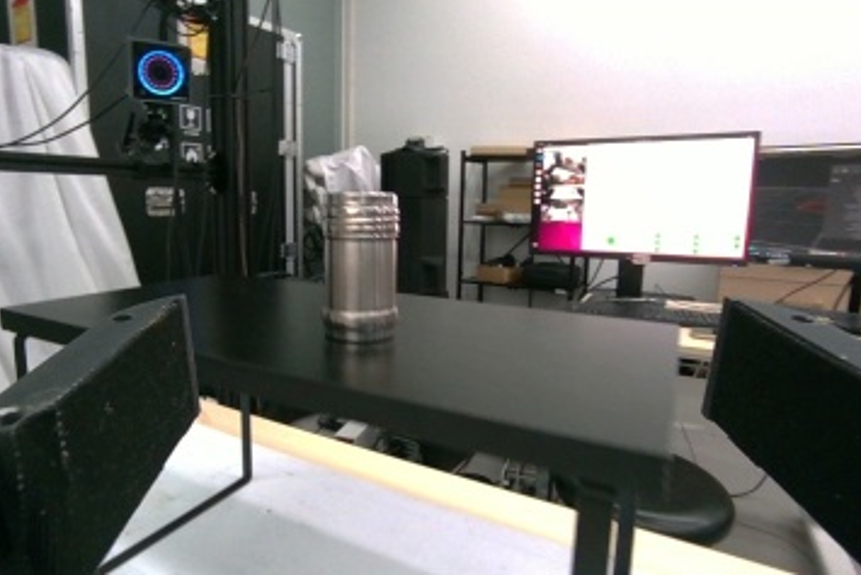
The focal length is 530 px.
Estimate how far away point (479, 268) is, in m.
3.294
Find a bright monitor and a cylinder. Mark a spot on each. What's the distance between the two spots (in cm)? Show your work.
Bright monitor: pixel (641, 197), depth ≈ 153.9 cm
Cylinder: pixel (362, 214), depth ≈ 27.2 cm
Offset across the image ≈ 75.7 cm
Depth offset = 153.9 - 27.2 = 126.7 cm
Total distance = √(offset across the image² + depth offset²) = √(75.7² + 126.7²) = 147.6 cm
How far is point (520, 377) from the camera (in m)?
0.234
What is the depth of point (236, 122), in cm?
143.6
